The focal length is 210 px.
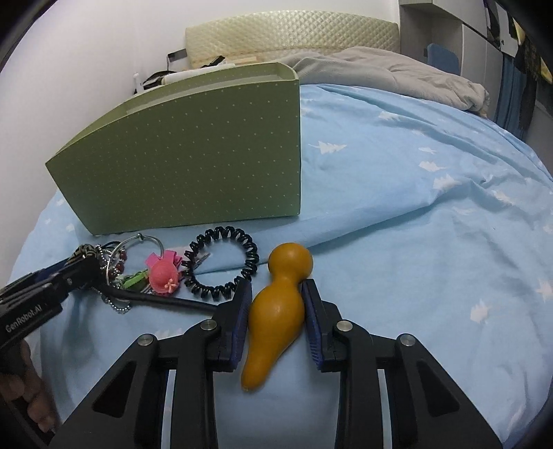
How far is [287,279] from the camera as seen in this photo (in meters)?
0.112

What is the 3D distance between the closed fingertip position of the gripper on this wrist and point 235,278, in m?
0.026

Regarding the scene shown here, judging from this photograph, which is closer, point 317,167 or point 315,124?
point 317,167

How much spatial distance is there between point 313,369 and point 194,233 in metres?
0.135

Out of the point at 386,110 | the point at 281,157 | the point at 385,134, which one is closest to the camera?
the point at 281,157

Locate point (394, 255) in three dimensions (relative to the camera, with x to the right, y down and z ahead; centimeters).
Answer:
(8.6, 1.8, 13.5)

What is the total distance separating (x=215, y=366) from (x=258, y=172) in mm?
118

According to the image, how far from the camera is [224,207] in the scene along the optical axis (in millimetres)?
163

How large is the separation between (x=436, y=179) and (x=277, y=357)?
0.215 meters

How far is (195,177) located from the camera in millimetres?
141

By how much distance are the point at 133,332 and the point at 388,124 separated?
0.425 metres

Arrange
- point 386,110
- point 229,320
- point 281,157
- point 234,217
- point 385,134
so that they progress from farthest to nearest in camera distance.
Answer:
1. point 386,110
2. point 385,134
3. point 234,217
4. point 281,157
5. point 229,320

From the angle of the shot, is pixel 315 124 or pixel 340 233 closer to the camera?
pixel 340 233

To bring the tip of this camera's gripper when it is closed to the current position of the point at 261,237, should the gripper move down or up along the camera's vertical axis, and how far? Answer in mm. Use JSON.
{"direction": "up", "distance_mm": 31}

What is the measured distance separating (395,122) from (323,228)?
29.6 cm

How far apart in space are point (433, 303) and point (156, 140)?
0.214m

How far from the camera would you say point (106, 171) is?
0.419ft

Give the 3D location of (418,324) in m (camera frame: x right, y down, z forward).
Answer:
(0.087, 0.057, 0.098)

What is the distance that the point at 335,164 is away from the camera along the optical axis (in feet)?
0.728

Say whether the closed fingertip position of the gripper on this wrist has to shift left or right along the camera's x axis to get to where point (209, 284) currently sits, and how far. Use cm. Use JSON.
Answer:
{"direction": "left", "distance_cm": 4.4}

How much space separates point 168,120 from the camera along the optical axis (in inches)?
4.29

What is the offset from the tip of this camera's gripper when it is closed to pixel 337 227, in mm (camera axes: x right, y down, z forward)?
(42, -39, 14)

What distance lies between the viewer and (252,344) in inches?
3.63

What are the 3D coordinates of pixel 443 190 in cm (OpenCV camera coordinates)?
(16.5, -3.9, 15.7)

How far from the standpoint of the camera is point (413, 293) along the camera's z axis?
0.113m

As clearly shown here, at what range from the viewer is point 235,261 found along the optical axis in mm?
141

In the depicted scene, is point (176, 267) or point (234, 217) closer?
point (176, 267)
